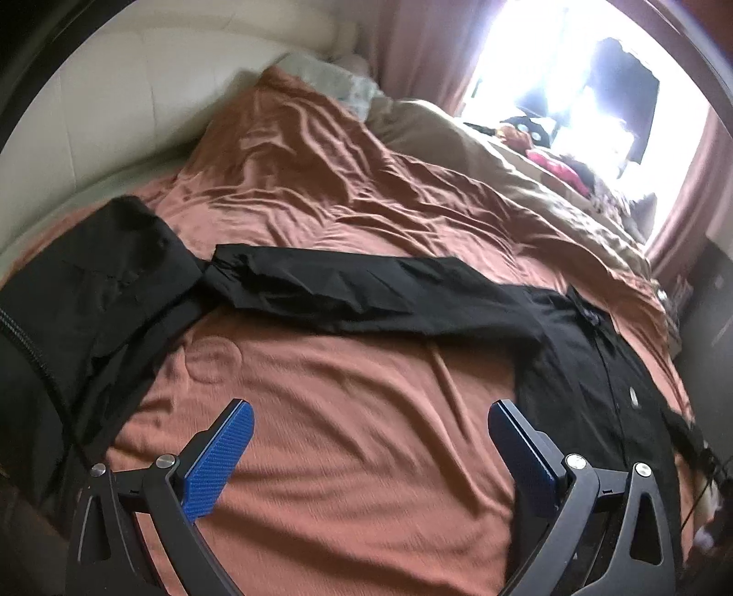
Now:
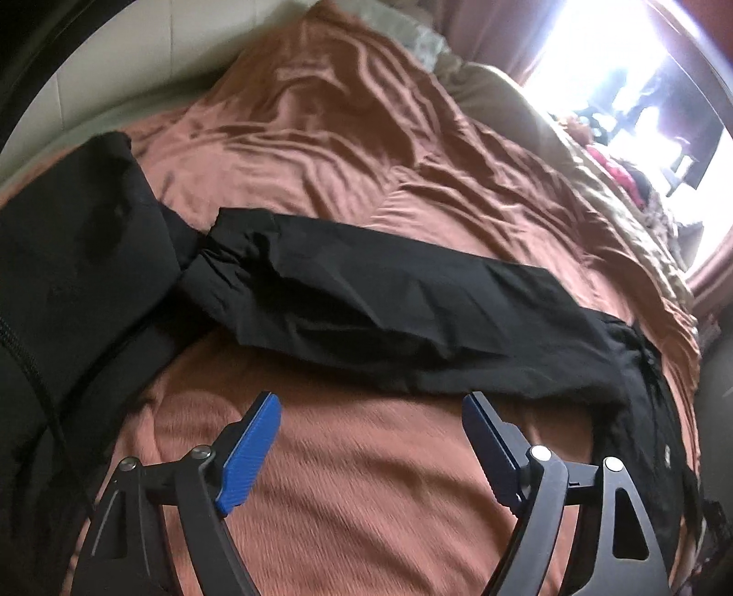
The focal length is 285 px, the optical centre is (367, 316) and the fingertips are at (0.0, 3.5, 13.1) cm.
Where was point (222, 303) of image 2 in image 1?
[226, 287]
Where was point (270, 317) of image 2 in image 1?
[251, 293]
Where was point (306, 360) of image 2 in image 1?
[272, 312]
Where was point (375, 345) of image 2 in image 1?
[310, 303]
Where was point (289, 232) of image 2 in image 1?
[259, 254]
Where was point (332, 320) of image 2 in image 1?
[285, 292]
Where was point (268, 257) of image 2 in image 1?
[248, 265]
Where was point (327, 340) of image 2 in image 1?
[283, 303]
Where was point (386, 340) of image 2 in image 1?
[316, 300]
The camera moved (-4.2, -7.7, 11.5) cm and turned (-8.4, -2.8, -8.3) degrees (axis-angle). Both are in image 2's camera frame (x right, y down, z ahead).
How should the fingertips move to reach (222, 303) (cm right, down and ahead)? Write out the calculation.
In image 1: (226, 287)
Lens distortion: too large to triangulate
Depth ≈ 13.9 cm
Right of the camera ≈ -7.8 cm
Down from the camera ≈ -0.7 cm
From the fingertips = (right, down, depth) − fingertips = (-7.8, -0.7, 13.9) − (0.0, 3.5, 13.1) = (-7.8, -4.2, 0.8) cm
Is that point where the fingertips would close? no
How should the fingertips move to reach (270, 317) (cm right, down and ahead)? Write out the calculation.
In image 1: (251, 293)
Lens distortion: small
Without the rotation = (251, 293) rotated by (8.4, 2.8, 8.3) degrees = (272, 235)
Parallax in y = 235 − 317 = -82 px
Pixels from centre = 235 − 316 = -81 px
Depth = (focal length × move down − pixels from centre × move ahead) / parallax = (285 × (-7.7) − (-81) × 11.5) / (-82) = (-2194.5 − (-931.5)) / (-82) = -1263 / (-82) = 15.4 cm
Right of the camera ≈ -5.5 cm
Down from the camera ≈ 0.0 cm
From the fingertips = (right, down, depth) − fingertips = (-5.5, 0.0, 15.4) − (0.0, 3.5, 13.1) = (-5.5, -3.5, 2.3) cm
Is that point where the fingertips would close? no
